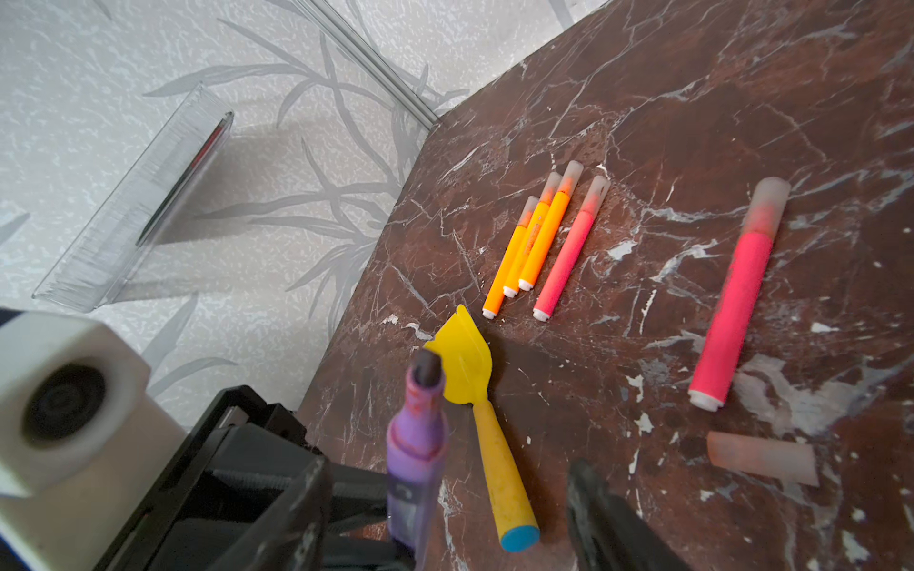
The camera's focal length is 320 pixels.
Question: Write the position of the yellow toy shovel relative to the camera as x, y, z, in cm, using the axes x right, y down, z forward.
Answer: (1.4, 5.3, 33.7)

